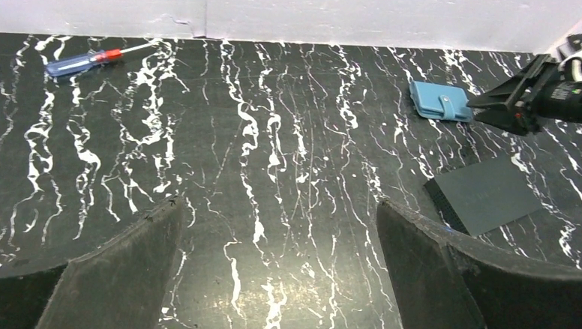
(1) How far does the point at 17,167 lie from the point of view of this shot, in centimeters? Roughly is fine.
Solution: about 39cm
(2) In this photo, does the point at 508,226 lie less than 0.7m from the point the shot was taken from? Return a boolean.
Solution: true
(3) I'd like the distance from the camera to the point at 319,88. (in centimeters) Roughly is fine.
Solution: about 57cm
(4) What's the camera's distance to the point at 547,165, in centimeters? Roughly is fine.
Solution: about 59cm
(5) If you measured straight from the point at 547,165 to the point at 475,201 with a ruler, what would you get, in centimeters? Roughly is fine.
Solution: about 23cm
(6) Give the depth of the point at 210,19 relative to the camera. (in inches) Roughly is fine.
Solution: about 21in
